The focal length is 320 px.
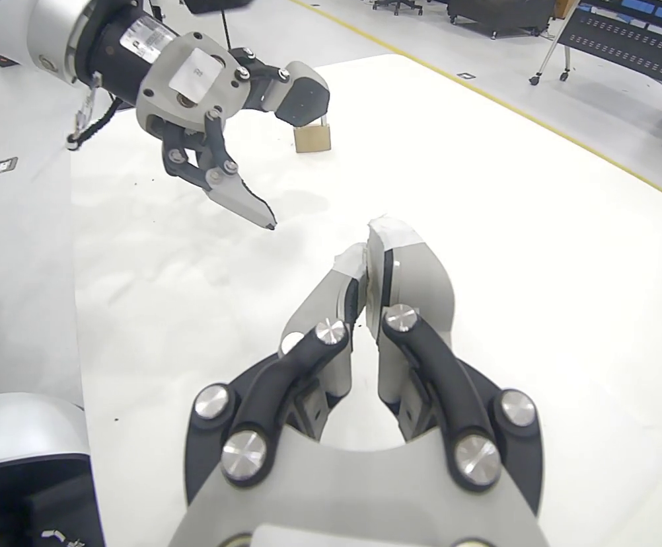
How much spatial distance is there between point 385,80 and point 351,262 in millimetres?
546

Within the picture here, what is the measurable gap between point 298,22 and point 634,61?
3.05 metres

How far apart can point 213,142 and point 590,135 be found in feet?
8.41

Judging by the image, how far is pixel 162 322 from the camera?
0.835 ft

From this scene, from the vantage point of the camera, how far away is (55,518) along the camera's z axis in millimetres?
498

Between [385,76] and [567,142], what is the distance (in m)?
0.32

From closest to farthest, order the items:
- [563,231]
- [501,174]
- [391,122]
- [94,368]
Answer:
[94,368] → [563,231] → [501,174] → [391,122]

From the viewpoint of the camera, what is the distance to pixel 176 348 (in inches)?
9.50

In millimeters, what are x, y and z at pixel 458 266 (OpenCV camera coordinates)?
(115, -6, 274)

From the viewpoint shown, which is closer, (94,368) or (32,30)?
(32,30)

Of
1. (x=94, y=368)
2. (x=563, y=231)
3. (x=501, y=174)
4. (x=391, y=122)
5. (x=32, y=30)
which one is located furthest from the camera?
(x=391, y=122)

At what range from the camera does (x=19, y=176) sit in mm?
1392

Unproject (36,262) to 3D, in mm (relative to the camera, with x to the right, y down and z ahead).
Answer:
(-1033, -33, 1097)

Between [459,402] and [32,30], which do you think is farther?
[32,30]

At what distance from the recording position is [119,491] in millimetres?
191

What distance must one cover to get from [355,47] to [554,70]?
188.2cm

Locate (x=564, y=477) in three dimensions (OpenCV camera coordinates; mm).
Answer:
(136, 120, 177)

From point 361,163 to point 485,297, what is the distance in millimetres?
216

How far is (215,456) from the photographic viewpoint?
0.07m

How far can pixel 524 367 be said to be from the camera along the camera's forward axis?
217mm

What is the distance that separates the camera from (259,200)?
223 millimetres

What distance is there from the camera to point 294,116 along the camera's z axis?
27.1cm

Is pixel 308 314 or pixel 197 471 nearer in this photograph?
pixel 197 471
